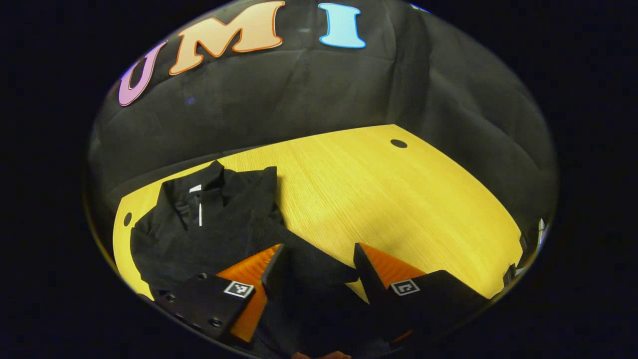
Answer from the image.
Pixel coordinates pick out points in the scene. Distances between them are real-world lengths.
est. distance pixel 274,138 to pixel 379,184	36.6 centimeters.
estimated depth of pixel 442,206	23.8 centimeters.
pixel 322,241 z distance from camera	19.5 centimeters.
depth of pixel 274,138	48.0 centimeters.
3D dist pixel 308,93 to pixel 323,195	35.7 centimeters.
